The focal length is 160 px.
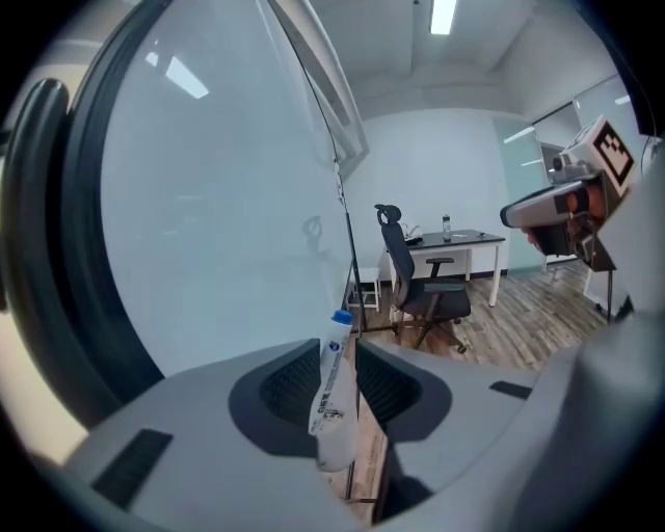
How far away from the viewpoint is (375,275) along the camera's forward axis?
187.4 cm

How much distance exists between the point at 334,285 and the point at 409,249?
4.010 ft

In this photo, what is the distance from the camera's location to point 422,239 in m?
1.556

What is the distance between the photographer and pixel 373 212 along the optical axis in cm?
203.1

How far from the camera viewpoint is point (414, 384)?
2.09 inches

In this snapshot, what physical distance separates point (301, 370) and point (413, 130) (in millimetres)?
2531

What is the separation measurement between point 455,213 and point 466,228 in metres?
0.234

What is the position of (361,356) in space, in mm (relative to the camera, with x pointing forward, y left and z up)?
(96, -17, -63)

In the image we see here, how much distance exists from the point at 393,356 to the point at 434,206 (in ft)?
7.225

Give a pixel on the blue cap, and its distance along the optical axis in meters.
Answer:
[342, 319], 0.106 meters

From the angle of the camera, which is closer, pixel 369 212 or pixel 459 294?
pixel 459 294

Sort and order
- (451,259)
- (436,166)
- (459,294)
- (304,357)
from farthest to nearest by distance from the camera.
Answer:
(436,166) > (451,259) > (459,294) > (304,357)

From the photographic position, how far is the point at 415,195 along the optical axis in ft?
5.878

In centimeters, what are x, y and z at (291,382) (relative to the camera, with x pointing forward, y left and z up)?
(7.3, 2.5, -6.6)

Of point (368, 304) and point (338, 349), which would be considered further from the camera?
point (368, 304)

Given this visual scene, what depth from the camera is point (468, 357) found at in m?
0.918

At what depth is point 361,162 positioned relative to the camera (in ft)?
6.225

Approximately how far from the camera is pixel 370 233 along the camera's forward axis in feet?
6.944

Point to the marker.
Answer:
[330, 400]
